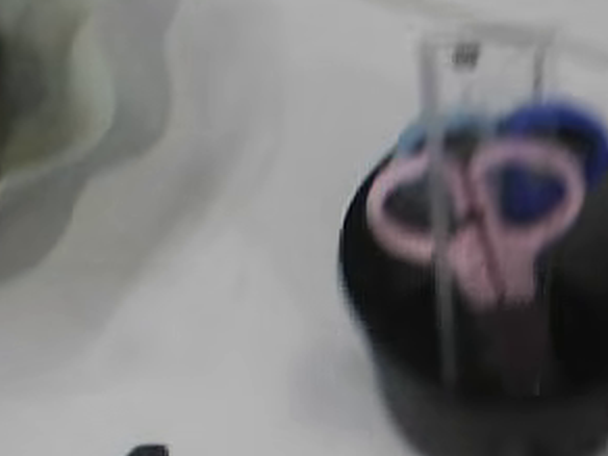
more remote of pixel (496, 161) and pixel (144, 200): Pixel (144, 200)
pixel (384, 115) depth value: 38.8 centimetres
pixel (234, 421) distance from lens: 34.0 centimetres
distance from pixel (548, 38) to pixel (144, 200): 16.7 centimetres
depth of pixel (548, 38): 39.4 centimetres
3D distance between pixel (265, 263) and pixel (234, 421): 5.8 centimetres
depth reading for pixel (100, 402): 35.0 centimetres
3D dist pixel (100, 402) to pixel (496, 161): 17.6 centimetres
